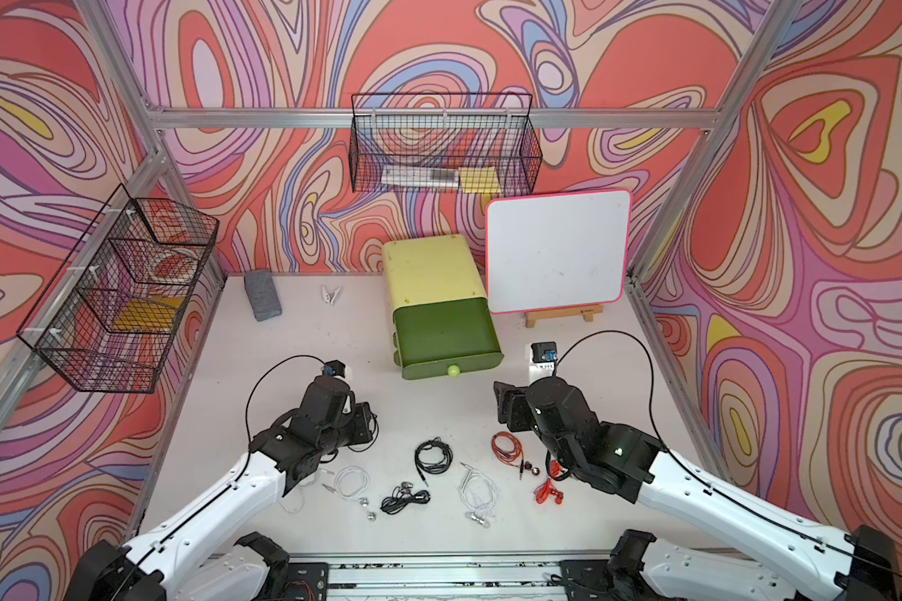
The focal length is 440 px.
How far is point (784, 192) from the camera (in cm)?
76.8
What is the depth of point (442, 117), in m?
0.885
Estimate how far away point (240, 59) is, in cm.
84.3
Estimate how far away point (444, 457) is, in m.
0.887
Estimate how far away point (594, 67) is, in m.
0.858
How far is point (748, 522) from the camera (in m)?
0.454
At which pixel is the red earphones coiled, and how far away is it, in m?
(506, 447), 0.910 m
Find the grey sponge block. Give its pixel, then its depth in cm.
(261, 287), 116.1 cm
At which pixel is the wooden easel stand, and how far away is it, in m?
(588, 313), 1.090 m
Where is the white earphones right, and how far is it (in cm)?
(479, 492), 85.4 cm
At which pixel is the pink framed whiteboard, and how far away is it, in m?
(544, 251), 1.022 m
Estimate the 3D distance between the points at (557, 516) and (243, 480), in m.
0.606
